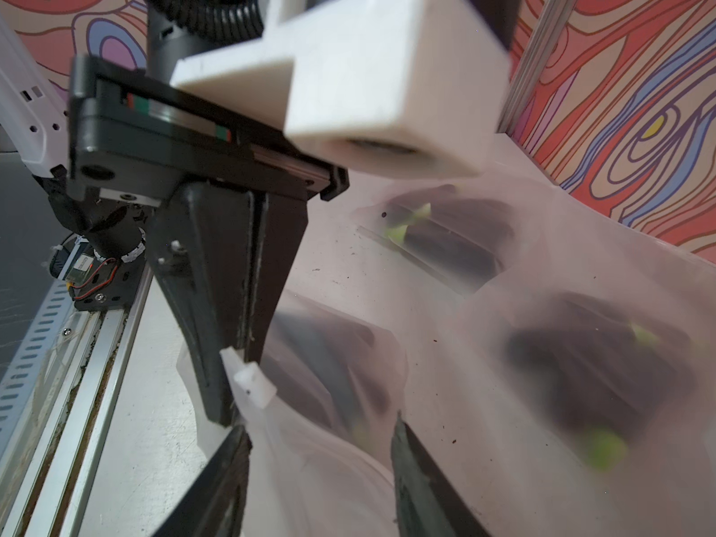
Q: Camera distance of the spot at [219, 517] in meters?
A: 0.067
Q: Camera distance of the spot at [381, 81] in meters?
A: 0.049
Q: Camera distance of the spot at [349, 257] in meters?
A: 0.451
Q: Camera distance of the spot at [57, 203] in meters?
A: 0.304
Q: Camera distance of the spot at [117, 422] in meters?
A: 0.286
